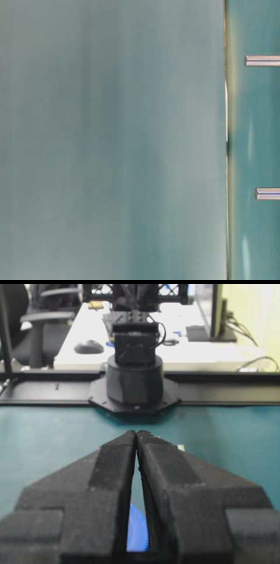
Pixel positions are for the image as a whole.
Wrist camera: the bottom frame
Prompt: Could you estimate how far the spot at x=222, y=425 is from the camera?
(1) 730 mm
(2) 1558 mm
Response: (1)

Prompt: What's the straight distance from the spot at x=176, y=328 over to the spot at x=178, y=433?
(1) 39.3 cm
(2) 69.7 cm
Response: (2)

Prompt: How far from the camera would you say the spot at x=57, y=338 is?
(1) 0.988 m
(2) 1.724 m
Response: (2)

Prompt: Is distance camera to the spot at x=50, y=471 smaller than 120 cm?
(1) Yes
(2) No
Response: (1)

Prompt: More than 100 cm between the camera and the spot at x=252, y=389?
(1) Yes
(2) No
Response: (2)

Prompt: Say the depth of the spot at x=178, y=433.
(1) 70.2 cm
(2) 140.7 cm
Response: (1)

